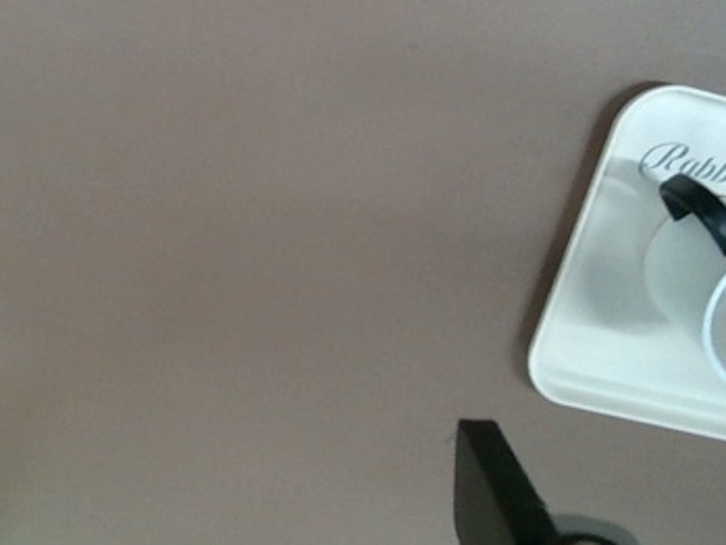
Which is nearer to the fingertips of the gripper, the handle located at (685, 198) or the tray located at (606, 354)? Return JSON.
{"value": "handle"}
